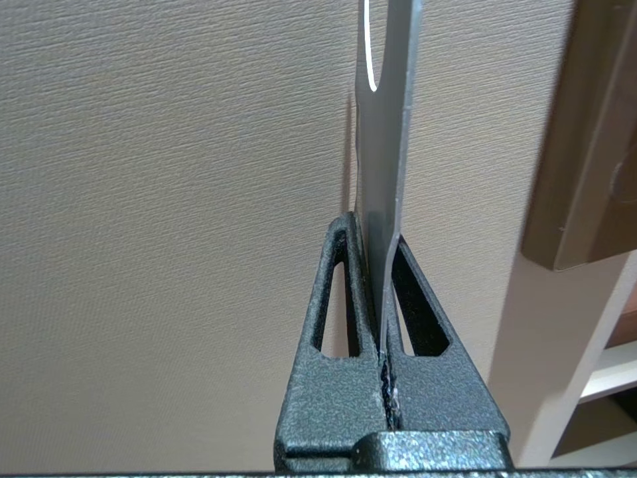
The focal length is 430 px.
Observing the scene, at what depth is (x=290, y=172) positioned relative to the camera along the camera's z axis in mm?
163

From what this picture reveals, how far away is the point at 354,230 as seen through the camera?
12.9cm

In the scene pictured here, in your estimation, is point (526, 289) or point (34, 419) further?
point (526, 289)

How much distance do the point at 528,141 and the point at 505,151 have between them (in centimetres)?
1.1

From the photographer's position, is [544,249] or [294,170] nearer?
[294,170]

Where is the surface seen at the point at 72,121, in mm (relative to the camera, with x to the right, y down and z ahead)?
(-76, -36, 133)

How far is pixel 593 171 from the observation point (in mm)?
178

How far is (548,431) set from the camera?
39.0cm

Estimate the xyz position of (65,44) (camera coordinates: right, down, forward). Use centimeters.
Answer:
(-7.1, -5.5, 12.2)

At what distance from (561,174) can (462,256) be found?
0.06 meters

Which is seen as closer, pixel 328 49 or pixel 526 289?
pixel 328 49

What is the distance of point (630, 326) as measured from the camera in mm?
606

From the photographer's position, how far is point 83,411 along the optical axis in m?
0.21

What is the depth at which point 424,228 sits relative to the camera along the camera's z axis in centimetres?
19.7

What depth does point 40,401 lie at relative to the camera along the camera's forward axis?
196 mm

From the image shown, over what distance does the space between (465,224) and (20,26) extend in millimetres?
180

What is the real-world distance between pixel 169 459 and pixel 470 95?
0.821 feet
